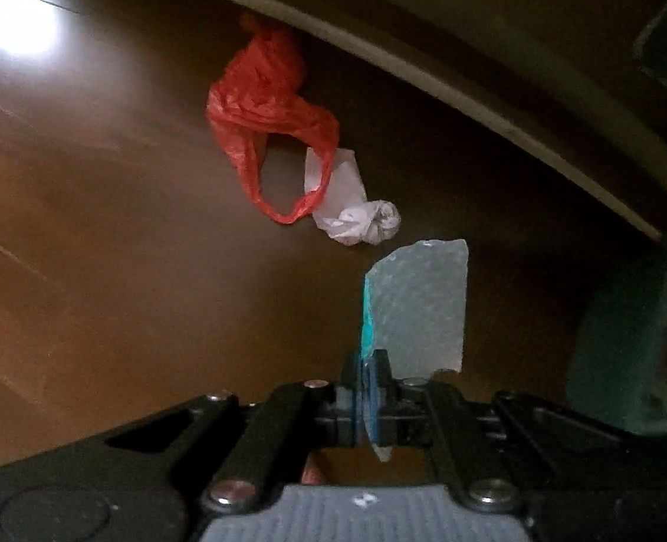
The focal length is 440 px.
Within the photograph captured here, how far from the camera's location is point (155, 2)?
1.494ft

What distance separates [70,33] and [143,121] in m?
0.21

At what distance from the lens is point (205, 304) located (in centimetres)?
44.6

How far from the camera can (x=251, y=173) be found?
0.44 m

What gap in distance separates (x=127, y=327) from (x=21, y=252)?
0.18 metres

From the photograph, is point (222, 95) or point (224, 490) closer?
point (224, 490)

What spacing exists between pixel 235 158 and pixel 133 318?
0.665 ft

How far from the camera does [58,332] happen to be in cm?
45.2

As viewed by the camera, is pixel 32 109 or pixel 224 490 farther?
pixel 32 109

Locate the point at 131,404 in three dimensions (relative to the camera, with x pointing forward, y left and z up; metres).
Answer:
(0.448, 0.229, -0.147)

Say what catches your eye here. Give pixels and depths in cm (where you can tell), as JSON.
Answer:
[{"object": "knotted white tissue", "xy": [360, 214], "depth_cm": 44.0}, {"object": "red plastic bag", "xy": [265, 111], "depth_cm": 42.8}, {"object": "green bin", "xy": [622, 329]}]

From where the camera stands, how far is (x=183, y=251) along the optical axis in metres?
0.45

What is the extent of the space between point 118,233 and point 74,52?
0.863 feet

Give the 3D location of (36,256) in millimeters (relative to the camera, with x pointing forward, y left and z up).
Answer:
(457, 365, 16)

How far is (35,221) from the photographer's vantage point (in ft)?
1.50

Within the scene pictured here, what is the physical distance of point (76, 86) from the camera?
1.509ft

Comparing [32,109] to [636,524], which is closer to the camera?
[636,524]

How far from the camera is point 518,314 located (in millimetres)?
438
